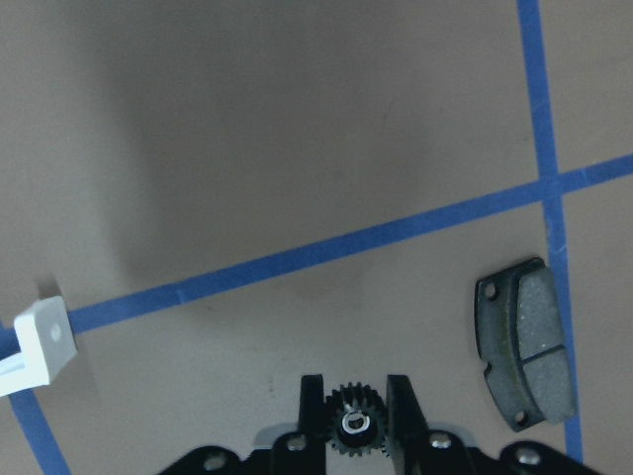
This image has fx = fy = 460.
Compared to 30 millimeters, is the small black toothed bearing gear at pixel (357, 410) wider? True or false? False
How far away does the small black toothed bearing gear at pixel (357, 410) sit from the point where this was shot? Roughly 144 millimeters
